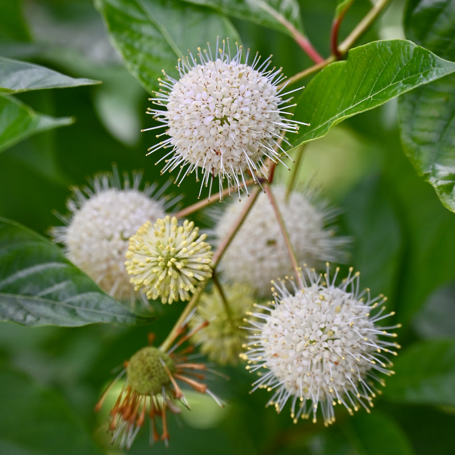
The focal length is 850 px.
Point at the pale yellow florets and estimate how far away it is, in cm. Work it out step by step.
Pixel: (169, 259)
Endpoints: (127, 271), (211, 248)
Size in pixels = sqrt((211 - 127)^2 + (271 - 248)^2) = 87 px
Actual size: about 1.8 cm
Depth = focal length * actual size / size in pixels = 850 * 1.8 / 87 = 17.6 cm
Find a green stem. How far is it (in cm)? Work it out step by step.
Pixel: (284, 235)
Endpoints: (267, 185), (302, 286)
Size in pixels = sqrt((302 - 267)^2 + (286 - 185)^2) = 107 px
Actual size: about 2.3 cm
Depth = focal length * actual size / size in pixels = 850 * 2.3 / 107 = 18.3 cm
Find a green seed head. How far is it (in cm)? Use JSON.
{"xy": [149, 371], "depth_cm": 17.7}
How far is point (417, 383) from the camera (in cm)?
23.3
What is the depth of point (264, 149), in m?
0.176
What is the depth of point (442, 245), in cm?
24.9
